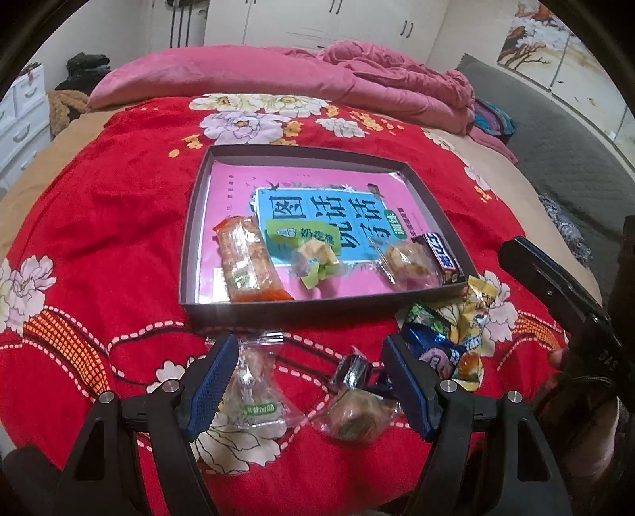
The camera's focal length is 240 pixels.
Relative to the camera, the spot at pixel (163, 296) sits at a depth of 7 inches.
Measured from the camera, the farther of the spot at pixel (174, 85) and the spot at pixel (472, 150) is the spot at pixel (472, 150).
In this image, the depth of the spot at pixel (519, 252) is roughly 4 inches.
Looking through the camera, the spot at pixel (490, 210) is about 15 inches away.
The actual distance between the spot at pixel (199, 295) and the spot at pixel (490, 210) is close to 20 inches.
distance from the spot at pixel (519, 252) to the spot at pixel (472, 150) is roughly 37 inches
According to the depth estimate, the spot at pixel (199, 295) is 8 inches from the camera.
